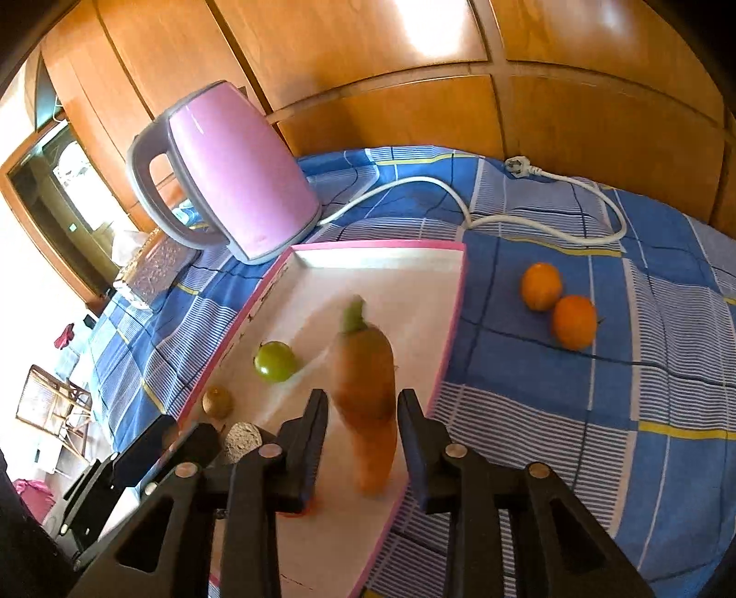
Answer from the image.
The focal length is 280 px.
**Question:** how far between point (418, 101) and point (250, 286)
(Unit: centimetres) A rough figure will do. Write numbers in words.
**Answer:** thirty-four centimetres

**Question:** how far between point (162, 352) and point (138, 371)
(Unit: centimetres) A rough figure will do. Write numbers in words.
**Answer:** eight centimetres

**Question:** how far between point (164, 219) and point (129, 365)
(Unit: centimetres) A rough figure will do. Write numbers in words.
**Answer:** twenty-seven centimetres

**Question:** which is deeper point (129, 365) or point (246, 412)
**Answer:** point (129, 365)

